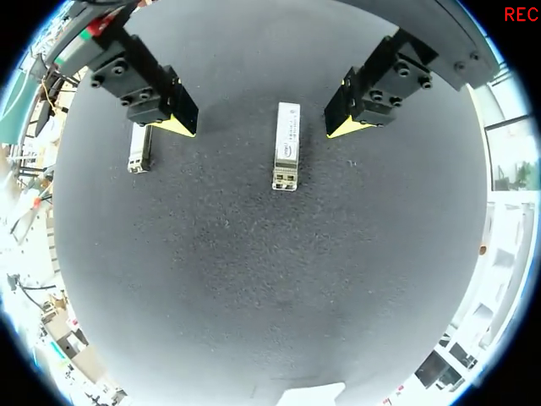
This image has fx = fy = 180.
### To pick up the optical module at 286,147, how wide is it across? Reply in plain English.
The real width of the optical module at 286,147 is roughly 1.4 cm.

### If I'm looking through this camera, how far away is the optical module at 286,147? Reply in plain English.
Relative to the camera, the optical module at 286,147 sits at a depth of 9.9 cm.

